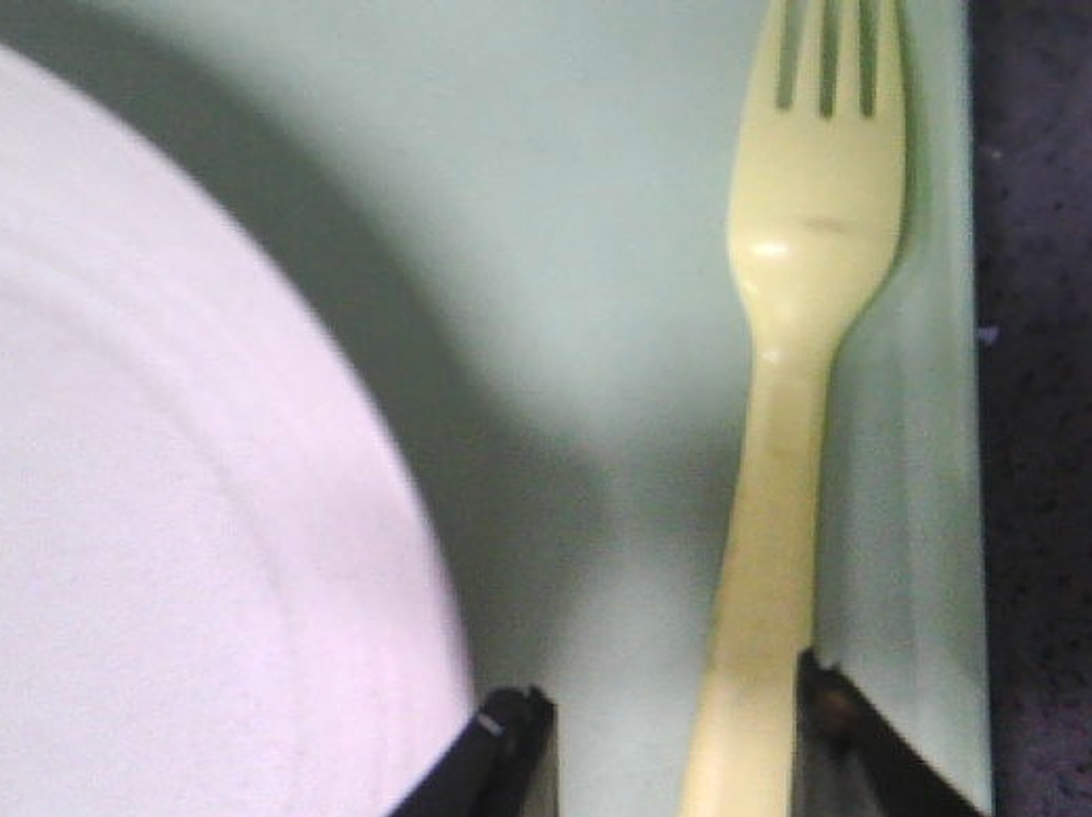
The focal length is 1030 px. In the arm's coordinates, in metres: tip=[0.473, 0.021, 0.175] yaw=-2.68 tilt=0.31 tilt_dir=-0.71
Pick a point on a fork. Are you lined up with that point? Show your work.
Fork: pixel (816, 187)
Going straight down, the gripper lands at: (712, 645)
Error right in the image: about 0.017 m
Error up in the image: about 0.072 m
Image right, in the arm's axes = (cos(yaw), sin(yaw)) = (cos(-2.68), sin(-2.68)) = (-0.895, -0.445)
Image up, in the arm's axes = (-sin(yaw), cos(yaw)) = (0.445, -0.895)
Move = error right * image right + error up * image up = 0.017 * (-0.895, -0.445) + 0.072 * (0.445, -0.895) = (0.017, -0.072) m
Goal = tip + move = (0.473, 0.021) + (0.017, -0.072) = (0.490, -0.051) m
Distance to move = sqrt(0.017^2 + (-0.072)^2) = 0.074 m
Lined up (within 0.02 m)? 0.074 >= 0.02, so no
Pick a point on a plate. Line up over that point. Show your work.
Plate: pixel (225, 654)
Going straight down, the gripper lands at: (712, 645)
Error right in the image: about -0.085 m
Error up in the image: about -0.002 m
Image right, in the arm's axes = (cos(yaw), sin(yaw)) = (cos(-2.68), sin(-2.68)) = (-0.895, -0.445)
Image up, in the arm's axes = (-sin(yaw), cos(yaw)) = (0.445, -0.895)
Move = error right * image right + error up * image up = -0.085 * (-0.895, -0.445) + (-0.002) * (0.445, -0.895) = (0.075, 0.040) m
Goal = tip + move = (0.473, 0.021) + (0.075, 0.040) = (0.548, 0.061) m
Distance to move = sqrt(0.075^2 + 0.040^2) = 0.085 m
Lined up before moving (within 0.02 m)? 0.085 >= 0.02, so no
